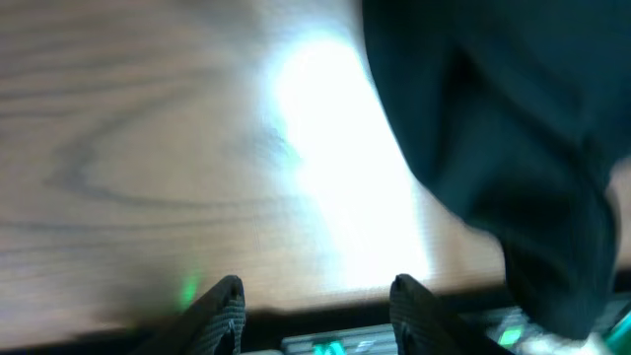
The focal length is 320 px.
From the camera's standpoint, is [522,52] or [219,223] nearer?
[522,52]

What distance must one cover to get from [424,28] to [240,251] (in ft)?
0.538

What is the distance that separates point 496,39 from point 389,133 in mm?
56

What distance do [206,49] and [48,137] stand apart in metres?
0.092

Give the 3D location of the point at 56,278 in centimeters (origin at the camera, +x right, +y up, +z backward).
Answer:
(-18.3, -7.0, -22.2)

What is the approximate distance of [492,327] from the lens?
249 millimetres

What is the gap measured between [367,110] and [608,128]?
11.4 cm

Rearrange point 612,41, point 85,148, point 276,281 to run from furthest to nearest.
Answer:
point 276,281, point 85,148, point 612,41

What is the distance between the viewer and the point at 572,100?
0.139 metres

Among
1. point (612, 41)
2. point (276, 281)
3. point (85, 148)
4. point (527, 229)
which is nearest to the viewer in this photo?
point (612, 41)

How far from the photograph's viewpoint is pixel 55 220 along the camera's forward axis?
7.26 inches

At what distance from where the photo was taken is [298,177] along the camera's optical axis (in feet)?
0.554

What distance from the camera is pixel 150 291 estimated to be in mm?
235

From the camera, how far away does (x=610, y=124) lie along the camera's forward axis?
14.7 centimetres

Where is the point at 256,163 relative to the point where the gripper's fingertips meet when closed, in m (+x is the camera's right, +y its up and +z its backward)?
(-0.030, 0.041, -0.066)

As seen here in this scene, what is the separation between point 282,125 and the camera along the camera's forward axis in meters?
0.148

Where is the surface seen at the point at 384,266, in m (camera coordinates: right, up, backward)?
(0.045, -0.062, -0.223)

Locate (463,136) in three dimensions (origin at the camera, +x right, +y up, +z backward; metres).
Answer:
(0.069, 0.020, -0.152)

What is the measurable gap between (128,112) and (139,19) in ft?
0.140

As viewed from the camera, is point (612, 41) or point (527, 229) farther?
point (527, 229)

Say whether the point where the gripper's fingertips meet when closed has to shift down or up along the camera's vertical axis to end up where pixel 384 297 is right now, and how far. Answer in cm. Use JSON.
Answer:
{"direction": "down", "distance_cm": 5.9}

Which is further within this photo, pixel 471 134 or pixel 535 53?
pixel 471 134

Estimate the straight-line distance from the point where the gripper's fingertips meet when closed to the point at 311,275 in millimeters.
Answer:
137

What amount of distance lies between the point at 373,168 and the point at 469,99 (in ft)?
0.180

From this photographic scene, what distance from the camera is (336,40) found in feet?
0.408

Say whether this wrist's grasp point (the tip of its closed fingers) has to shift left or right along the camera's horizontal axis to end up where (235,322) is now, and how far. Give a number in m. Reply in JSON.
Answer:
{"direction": "left", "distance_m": 0.022}

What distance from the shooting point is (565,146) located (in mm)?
153
